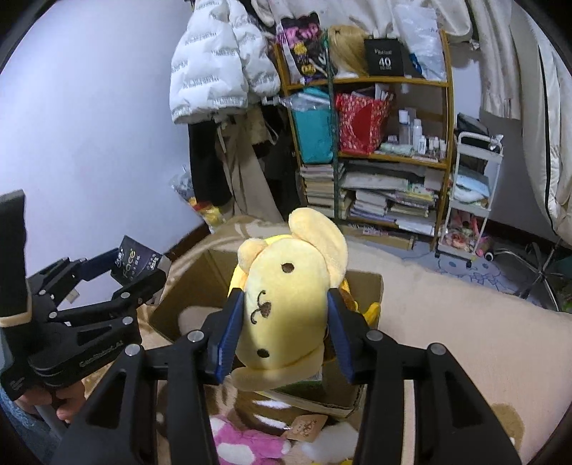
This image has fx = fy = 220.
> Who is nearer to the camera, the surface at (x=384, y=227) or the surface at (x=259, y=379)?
surface at (x=259, y=379)
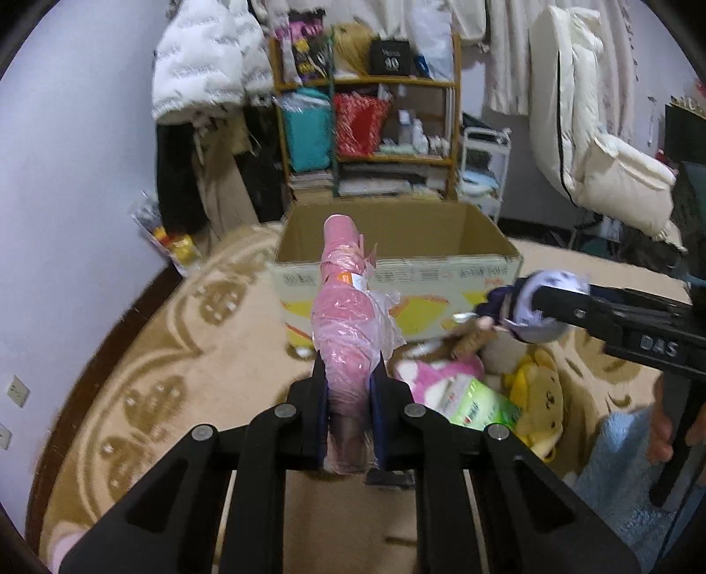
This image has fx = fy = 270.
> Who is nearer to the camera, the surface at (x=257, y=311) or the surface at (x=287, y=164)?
surface at (x=257, y=311)
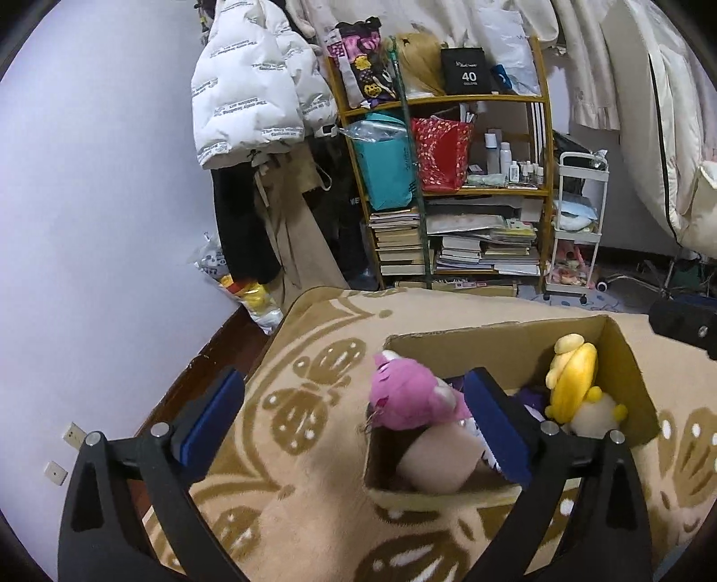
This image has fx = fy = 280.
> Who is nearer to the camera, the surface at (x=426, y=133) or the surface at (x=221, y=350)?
surface at (x=426, y=133)
